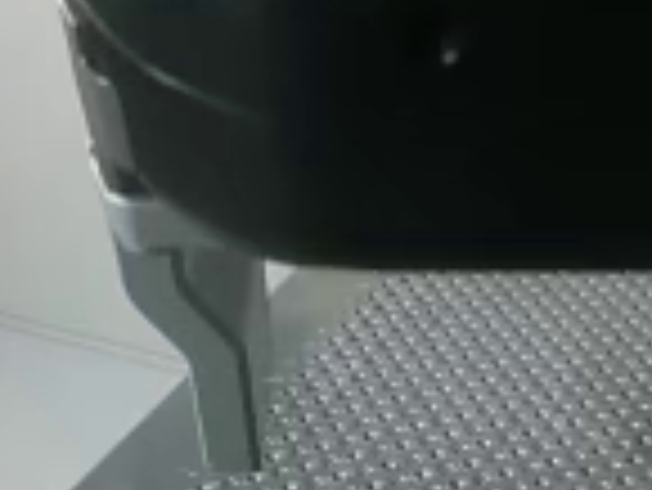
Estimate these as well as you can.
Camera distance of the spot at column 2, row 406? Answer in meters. Roughly 1.97 m
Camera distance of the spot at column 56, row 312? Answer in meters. Roughly 2.08 m
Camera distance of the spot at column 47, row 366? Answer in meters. Roughly 2.06 m
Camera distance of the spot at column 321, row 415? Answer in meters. Roughly 0.77 m
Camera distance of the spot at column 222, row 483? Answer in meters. Roughly 0.71 m
